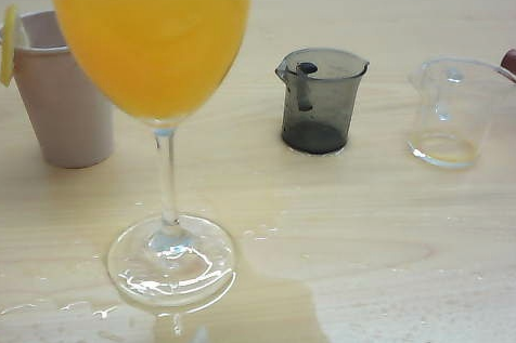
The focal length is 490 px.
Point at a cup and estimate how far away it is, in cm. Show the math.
Location: (69, 113)
Endpoints: (33, 12), (90, 165)
Apparent size = √((90 − 33)² + (165 − 12)²) = 163 px
True size ≈ 11.2 cm
Distance = focal length × true size ÷ apparent size = 490 × 11.2 ÷ 163 = 33.7 cm
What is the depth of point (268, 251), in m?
0.287
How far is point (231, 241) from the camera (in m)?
0.294
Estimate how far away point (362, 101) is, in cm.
43.4
